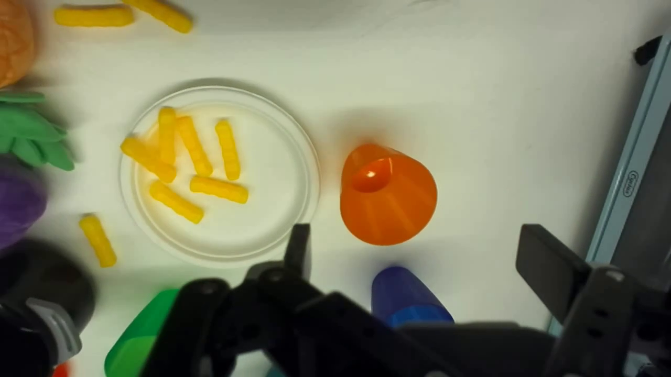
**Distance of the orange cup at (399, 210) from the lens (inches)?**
12.4

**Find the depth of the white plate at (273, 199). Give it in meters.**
0.376

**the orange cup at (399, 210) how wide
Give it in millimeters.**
79

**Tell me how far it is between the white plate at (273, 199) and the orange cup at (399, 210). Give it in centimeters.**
12.9

